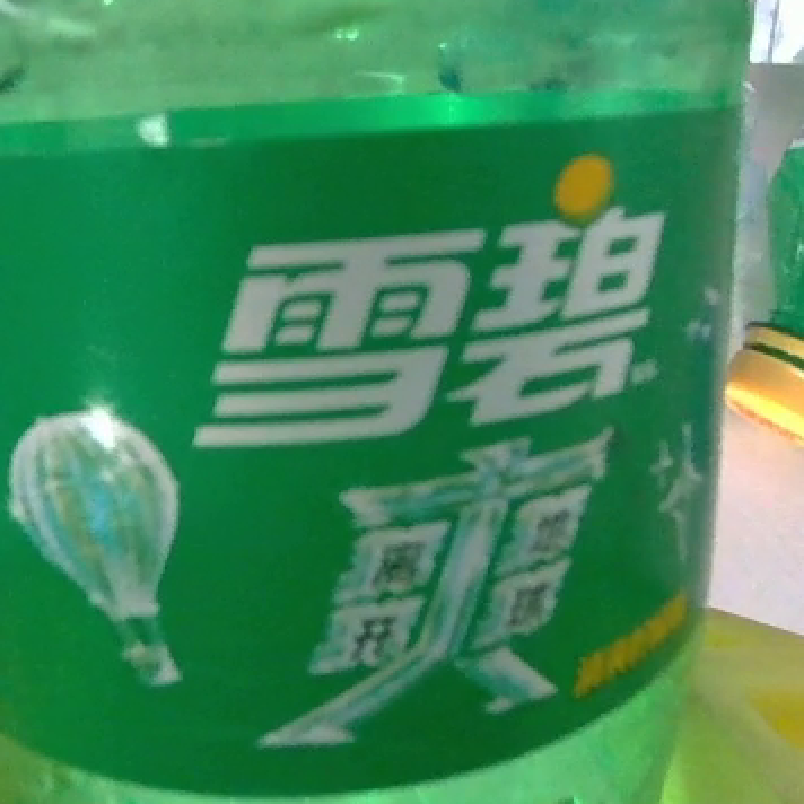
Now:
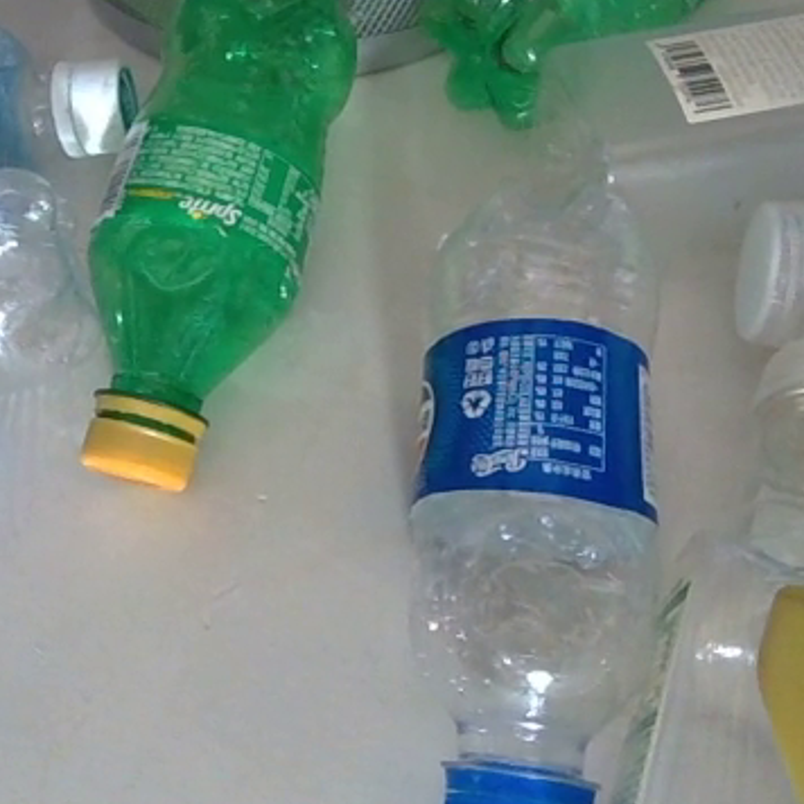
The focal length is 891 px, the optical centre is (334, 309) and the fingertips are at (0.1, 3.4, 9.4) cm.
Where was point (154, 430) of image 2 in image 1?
out of view
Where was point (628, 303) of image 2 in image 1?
out of view
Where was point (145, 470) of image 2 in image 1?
[789, 416]
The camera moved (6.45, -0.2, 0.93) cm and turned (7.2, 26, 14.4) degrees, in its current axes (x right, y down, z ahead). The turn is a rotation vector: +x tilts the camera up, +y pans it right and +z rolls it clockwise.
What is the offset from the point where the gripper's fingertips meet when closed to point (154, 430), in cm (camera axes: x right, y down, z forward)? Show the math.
Same point in image 1: out of view, so can't triangulate
Depth ≈ 23.1 cm
Right of the camera = (x − centre x) × depth ÷ focal length = (154 − 334) × 23.1 ÷ 891 = -4.7 cm
Down from the camera = (y − centre y) × depth ÷ focal length = (430 − 309) × 23.1 ÷ 891 = 3.1 cm
From the fingertips = (right, down, depth) − fingertips = (-4.7, 3.1, 23.1) − (0.1, 3.4, 9.4) = (-4.8, -0.3, 13.7) cm
If I closed now, would that point be between the fingertips? no
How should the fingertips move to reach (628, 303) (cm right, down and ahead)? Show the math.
Same point in image 1: out of view, so can't triangulate
Depth ≈ 21.2 cm
Right of the camera = (x − centre x) × depth ÷ focal length = (628 − 334) × 21.2 ÷ 891 = 7.0 cm
Down from the camera = (y − centre y) × depth ÷ focal length = (303 − 309) × 21.2 ÷ 891 = -0.1 cm
From the fingertips = (right, down, depth) − fingertips = (7.0, -0.1, 21.2) − (0.1, 3.4, 9.4) = (6.9, -3.5, 11.8) cm
If I closed now, would that point be between the fingertips? no
